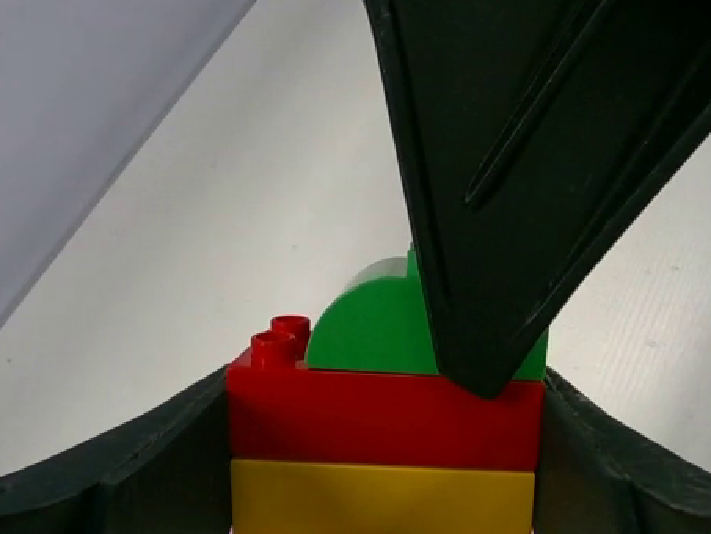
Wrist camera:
Question: Guess how far the point at x=681, y=156 is from the lens.
Answer: 9.1cm

Question: So is the point at x=528, y=415 further from the camera than 6cm, would you say?
Answer: Yes

Question: From the camera, how far is the point at x=390, y=369?
Answer: 12.1cm

Question: Is it the case that the point at x=479, y=7 is closer to the camera than the point at x=623, y=303?
Answer: Yes

Question: Tell me if the point at x=559, y=503 is nearer to the camera than 6.4cm.
Answer: No

Question: What is the direct line distance between the point at x=623, y=303 and the point at x=528, y=415?
Answer: 28.5cm

Question: What is the direct line distance between the point at x=479, y=7 and the point at x=681, y=156?
Answer: 3.8cm

Question: Tell me the distance from the viewpoint to the point at x=165, y=349.
Answer: 47.4cm

